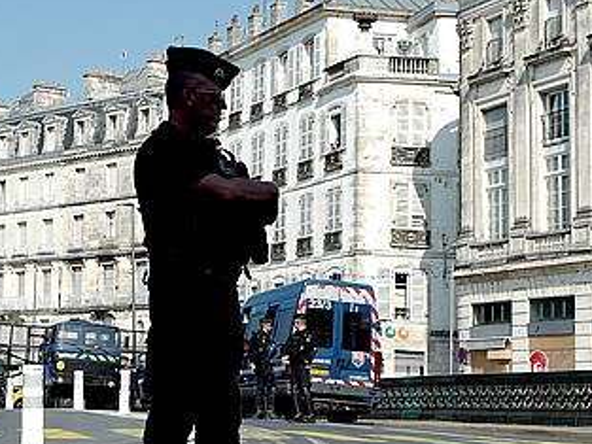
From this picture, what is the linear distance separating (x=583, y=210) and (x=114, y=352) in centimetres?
1540

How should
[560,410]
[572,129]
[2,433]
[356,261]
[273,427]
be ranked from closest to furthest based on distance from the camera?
[2,433]
[273,427]
[560,410]
[572,129]
[356,261]

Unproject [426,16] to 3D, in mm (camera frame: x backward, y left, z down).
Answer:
(-68392, -5650, -8945)

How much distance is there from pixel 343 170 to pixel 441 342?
8.17 m

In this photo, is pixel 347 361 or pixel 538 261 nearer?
pixel 347 361

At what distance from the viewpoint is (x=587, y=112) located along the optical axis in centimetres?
4808

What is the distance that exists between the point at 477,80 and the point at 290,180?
1749 centimetres

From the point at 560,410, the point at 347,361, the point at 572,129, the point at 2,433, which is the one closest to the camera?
the point at 2,433

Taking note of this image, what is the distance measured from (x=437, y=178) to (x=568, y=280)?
16867 mm

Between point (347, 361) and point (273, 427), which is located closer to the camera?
point (273, 427)

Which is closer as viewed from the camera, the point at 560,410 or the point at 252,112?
the point at 560,410

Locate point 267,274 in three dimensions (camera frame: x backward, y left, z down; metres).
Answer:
(-71.23, 1.29, 2.41)

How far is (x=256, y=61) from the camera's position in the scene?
245 feet

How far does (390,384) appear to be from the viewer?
39.4 meters

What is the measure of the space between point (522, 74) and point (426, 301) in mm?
14929

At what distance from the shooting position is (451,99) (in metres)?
65.6

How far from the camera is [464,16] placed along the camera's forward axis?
5586 centimetres

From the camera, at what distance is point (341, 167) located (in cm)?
6532

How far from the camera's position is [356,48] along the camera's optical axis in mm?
68166

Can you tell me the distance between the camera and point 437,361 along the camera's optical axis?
62.9 meters

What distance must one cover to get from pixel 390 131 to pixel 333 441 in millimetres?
47734

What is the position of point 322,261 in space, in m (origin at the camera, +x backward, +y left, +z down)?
(-66.42, -1.11, 1.68)

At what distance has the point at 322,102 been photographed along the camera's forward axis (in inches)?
2646
